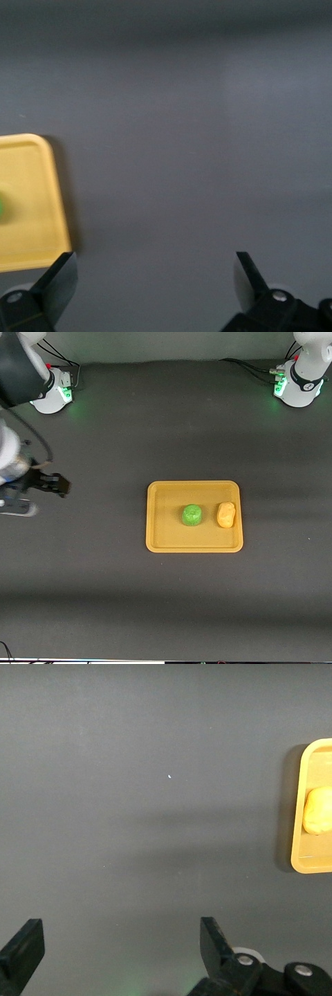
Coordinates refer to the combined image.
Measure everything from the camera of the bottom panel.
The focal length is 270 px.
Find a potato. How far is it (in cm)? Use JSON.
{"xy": [322, 810], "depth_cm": 49.3}
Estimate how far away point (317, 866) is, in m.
0.546
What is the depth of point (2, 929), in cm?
59.2
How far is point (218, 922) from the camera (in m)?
0.601
